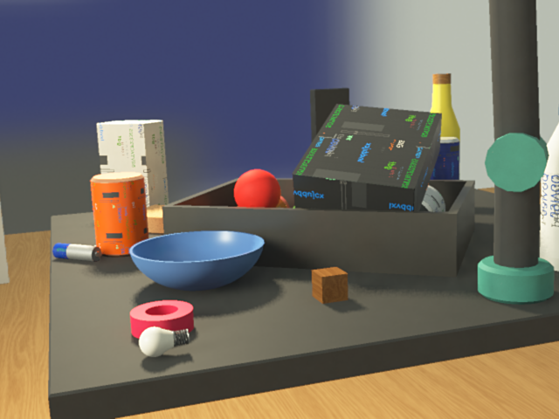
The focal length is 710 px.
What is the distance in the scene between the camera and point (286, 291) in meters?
0.80

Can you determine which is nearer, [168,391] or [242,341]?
[168,391]

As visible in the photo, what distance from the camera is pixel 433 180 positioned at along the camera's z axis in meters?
1.07

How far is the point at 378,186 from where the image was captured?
2.789 feet

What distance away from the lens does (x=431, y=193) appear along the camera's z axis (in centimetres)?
98.4

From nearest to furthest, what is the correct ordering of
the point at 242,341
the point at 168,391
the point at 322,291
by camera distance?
the point at 168,391, the point at 242,341, the point at 322,291

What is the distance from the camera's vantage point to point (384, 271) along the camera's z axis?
0.85m

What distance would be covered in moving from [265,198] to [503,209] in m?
0.33

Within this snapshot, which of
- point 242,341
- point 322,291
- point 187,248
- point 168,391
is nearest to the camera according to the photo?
point 168,391

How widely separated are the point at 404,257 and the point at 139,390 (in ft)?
1.26

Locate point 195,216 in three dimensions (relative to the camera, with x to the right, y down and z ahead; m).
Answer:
(-0.110, 0.009, 0.925)

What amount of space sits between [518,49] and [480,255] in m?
0.32

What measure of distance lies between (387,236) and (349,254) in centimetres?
5.2

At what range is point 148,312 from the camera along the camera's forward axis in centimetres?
69.8

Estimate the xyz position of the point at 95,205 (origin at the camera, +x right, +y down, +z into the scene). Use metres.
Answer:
(-0.254, -0.005, 0.982)

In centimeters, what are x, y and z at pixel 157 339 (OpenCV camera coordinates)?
(-10.5, 11.2, 61.2)

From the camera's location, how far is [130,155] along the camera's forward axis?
1.24 metres

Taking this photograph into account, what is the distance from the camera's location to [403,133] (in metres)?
0.95

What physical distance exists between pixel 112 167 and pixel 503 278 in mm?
766

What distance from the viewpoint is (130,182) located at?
972 millimetres

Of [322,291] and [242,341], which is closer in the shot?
[242,341]

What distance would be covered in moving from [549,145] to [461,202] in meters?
0.12
